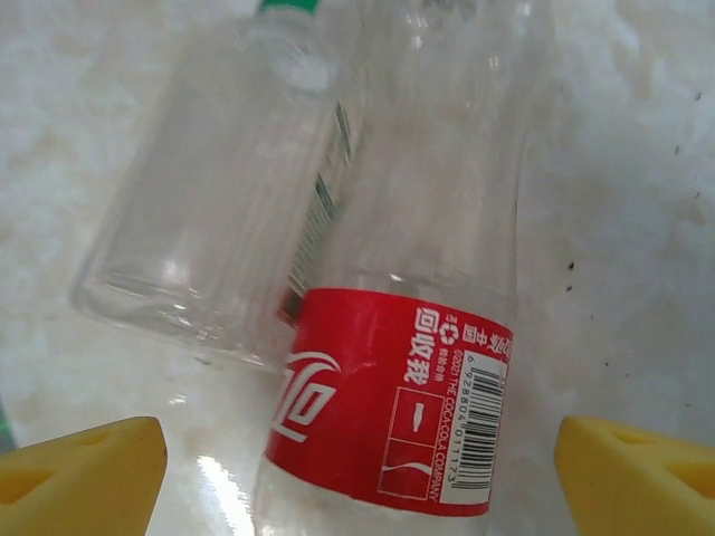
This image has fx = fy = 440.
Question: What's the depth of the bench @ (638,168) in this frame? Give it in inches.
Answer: 6.6in

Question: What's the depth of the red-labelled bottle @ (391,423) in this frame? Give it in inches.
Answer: 3.7in

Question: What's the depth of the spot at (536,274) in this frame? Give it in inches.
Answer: 6.4in

